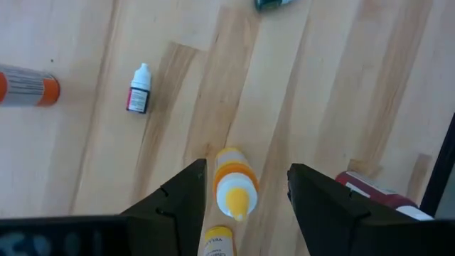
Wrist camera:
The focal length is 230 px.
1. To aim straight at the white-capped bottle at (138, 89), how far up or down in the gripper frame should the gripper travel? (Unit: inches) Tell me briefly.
Go 0.7 inches up.
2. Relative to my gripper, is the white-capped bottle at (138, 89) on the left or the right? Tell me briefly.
That's left.
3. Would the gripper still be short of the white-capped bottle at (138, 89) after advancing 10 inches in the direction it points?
no
